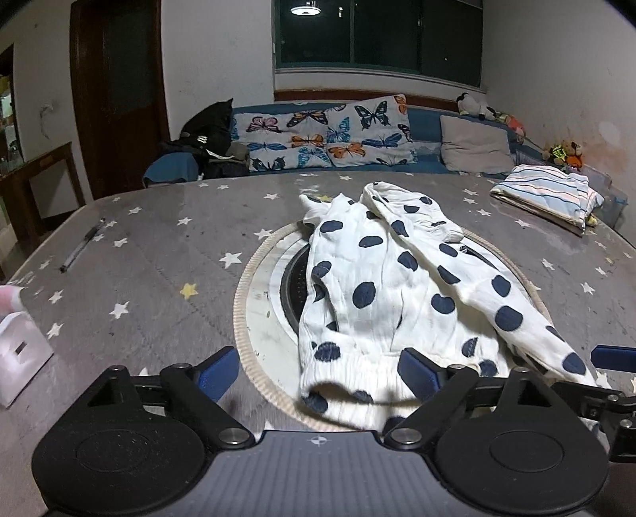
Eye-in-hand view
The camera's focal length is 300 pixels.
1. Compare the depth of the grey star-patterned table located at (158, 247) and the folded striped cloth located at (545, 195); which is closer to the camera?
the grey star-patterned table
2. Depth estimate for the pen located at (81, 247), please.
34.1 cm
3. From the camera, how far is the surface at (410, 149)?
176.9 cm
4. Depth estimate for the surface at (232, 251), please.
31.9 cm
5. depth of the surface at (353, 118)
168.4 cm
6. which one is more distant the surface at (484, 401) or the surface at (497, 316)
the surface at (497, 316)
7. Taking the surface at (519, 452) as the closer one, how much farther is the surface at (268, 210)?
35.9 cm
